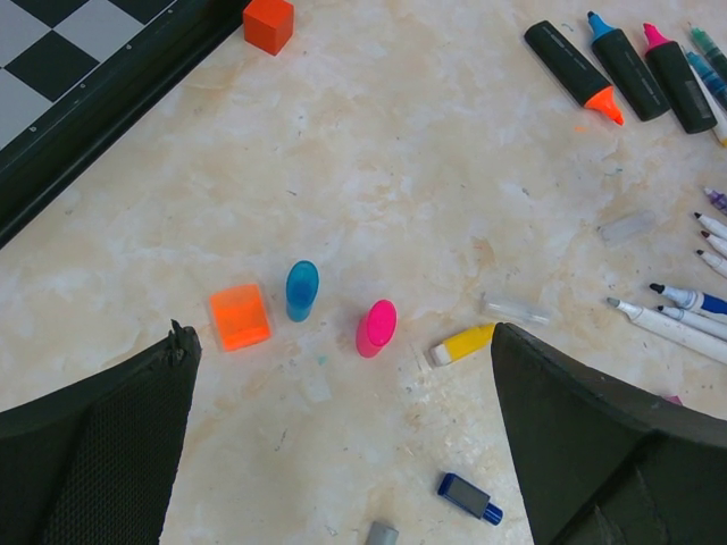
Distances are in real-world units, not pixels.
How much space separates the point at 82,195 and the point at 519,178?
0.912ft

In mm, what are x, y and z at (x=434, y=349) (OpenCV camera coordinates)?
(40, 43, 279)

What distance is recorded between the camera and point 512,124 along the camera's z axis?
35.3 centimetres

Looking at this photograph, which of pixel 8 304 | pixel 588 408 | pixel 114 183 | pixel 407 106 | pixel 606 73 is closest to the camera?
pixel 588 408

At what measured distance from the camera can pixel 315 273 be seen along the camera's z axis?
0.847 feet

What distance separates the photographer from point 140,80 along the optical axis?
29.1cm

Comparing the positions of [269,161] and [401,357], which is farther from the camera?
[269,161]

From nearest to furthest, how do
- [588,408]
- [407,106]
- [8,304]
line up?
[588,408], [8,304], [407,106]

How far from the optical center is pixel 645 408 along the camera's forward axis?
0.279ft

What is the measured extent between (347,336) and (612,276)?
182mm

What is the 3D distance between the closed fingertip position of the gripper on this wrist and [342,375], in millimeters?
130

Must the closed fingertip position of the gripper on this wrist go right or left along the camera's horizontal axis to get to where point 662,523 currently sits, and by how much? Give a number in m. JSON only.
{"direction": "right", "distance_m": 0.047}

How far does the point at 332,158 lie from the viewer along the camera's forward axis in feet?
1.044

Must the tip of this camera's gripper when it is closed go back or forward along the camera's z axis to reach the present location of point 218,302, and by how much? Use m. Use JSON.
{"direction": "forward", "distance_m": 0.112}

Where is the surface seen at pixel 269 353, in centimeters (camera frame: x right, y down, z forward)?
(-5.2, 4.5, 27.1)

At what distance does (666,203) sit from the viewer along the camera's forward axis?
35.3 cm

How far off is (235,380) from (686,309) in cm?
28.3

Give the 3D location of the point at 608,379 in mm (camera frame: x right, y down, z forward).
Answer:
(49, 22, 100)

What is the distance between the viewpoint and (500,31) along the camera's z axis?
382mm

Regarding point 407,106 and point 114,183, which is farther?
point 407,106

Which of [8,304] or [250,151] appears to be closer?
[8,304]

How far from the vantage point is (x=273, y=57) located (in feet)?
1.105

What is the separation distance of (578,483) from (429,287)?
20.9 cm

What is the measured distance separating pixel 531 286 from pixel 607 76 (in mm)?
195

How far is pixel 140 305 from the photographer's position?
26.6cm

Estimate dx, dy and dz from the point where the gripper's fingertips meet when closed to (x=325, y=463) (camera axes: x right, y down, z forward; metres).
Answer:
(-0.016, 0.081, 0.108)

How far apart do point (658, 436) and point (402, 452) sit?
0.688ft
